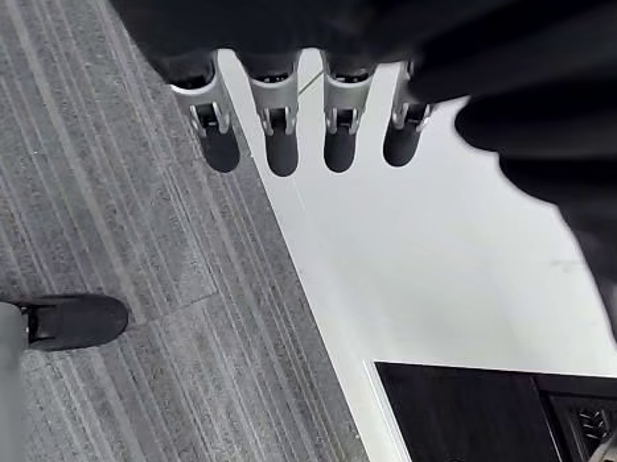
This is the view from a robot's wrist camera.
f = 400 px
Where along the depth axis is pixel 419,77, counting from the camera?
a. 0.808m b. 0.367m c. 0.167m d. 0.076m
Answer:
d
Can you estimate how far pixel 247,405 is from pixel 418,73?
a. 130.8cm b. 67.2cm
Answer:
b
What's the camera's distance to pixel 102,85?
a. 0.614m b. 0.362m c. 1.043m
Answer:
a
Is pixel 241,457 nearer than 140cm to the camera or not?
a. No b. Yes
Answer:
b
